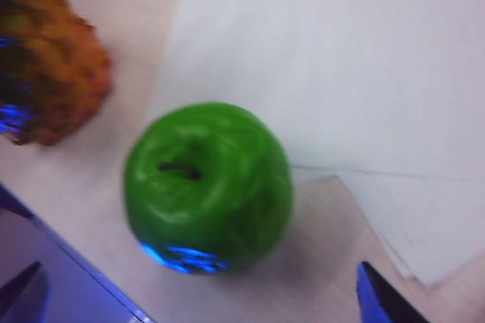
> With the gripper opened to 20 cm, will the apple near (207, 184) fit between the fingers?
Yes
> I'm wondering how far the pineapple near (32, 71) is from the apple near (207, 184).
Approx. 12.2 cm
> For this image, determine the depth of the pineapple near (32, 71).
Approx. 21.5 cm
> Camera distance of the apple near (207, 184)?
Approx. 16.5 cm
